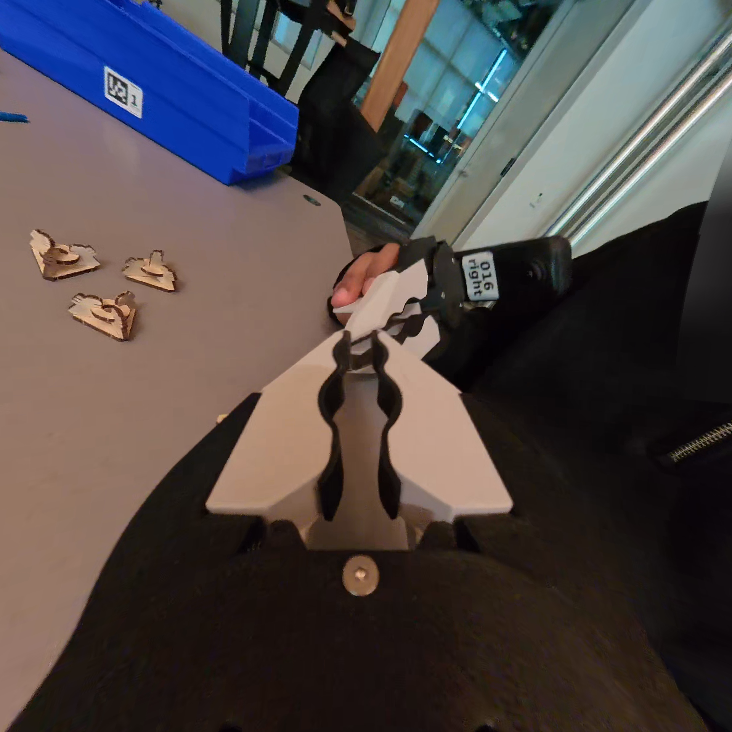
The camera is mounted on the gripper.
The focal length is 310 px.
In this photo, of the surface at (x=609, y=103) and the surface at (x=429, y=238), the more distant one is the surface at (x=609, y=103).
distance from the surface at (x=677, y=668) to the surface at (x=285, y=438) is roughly 24.1 cm
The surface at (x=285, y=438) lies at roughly 8.0 cm from the camera.
